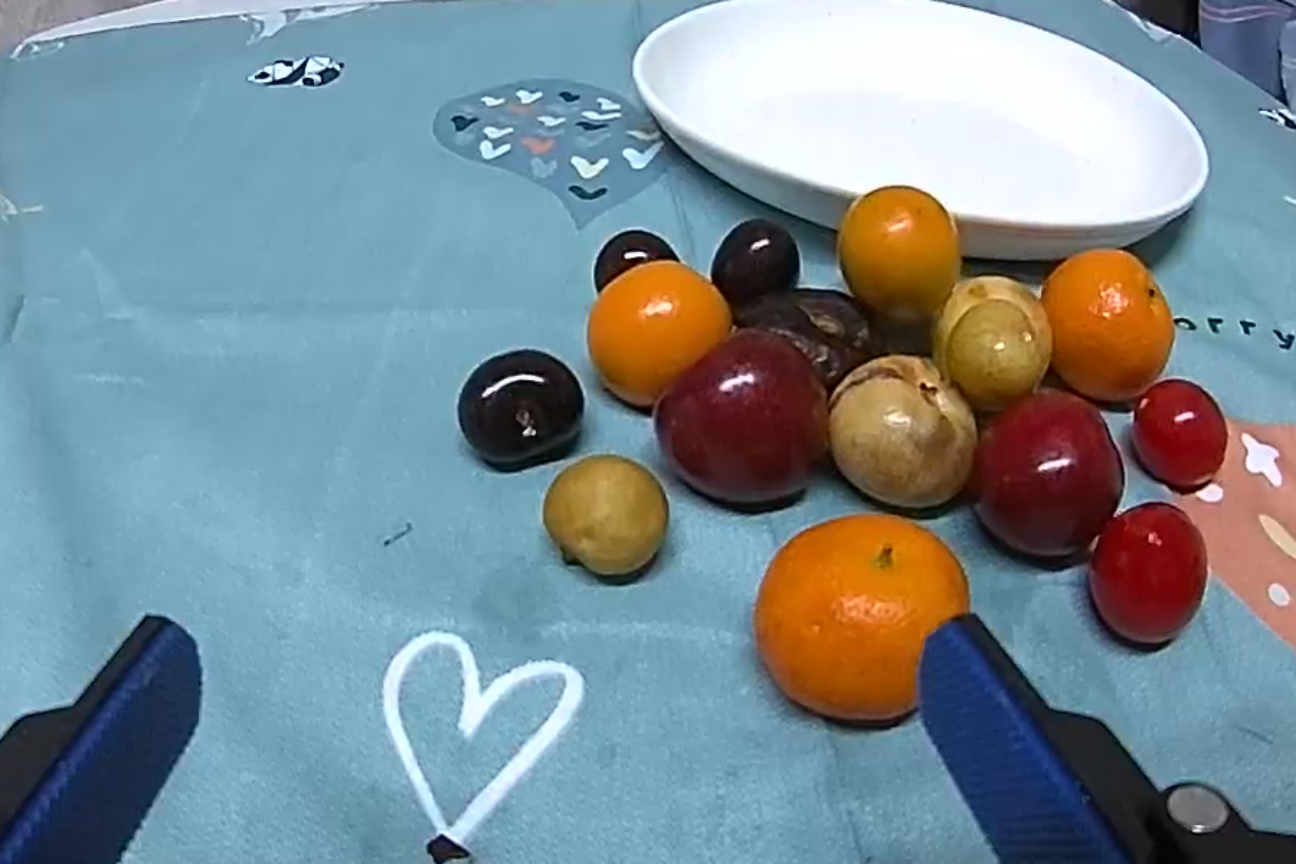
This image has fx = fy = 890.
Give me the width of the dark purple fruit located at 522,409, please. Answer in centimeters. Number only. 3.2
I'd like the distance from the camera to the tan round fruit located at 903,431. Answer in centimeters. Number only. 19.3
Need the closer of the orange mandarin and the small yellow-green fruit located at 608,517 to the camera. orange mandarin
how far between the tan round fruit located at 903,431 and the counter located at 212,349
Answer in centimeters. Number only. 20.9
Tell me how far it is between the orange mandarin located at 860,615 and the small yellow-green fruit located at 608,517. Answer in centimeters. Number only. 6.1
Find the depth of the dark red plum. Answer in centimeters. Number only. 17.4
